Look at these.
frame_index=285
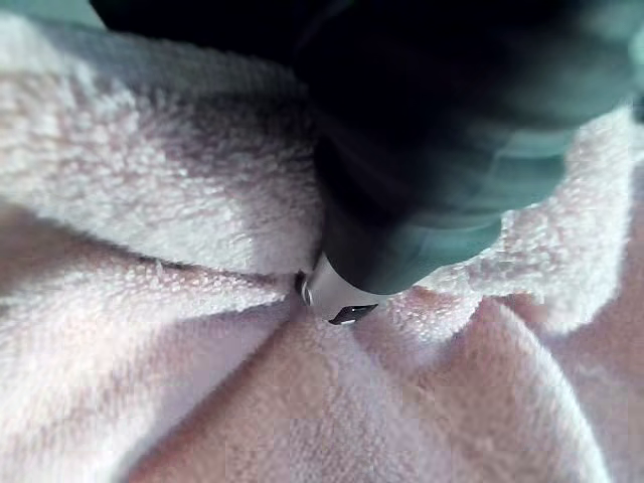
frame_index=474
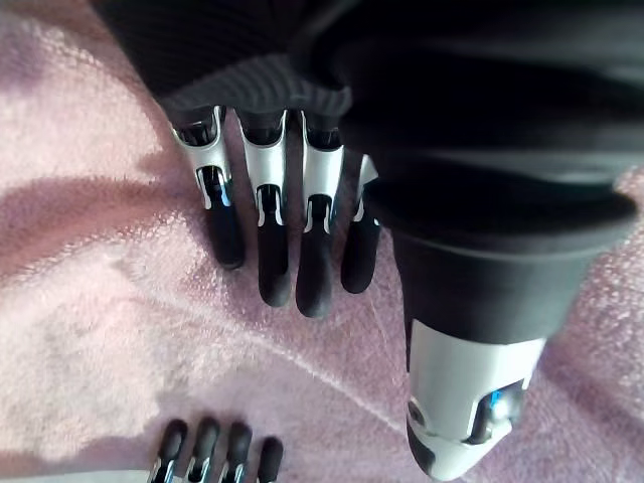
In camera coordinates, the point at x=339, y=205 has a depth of 13.5 cm.
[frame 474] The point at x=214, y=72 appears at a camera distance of 7.2 cm.
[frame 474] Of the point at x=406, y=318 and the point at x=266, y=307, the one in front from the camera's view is the point at x=406, y=318.
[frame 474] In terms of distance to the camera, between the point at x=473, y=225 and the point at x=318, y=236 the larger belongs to the point at x=318, y=236.
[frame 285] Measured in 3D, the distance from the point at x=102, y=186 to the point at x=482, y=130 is 9.4 cm.
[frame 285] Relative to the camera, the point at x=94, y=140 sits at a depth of 7.9 cm.
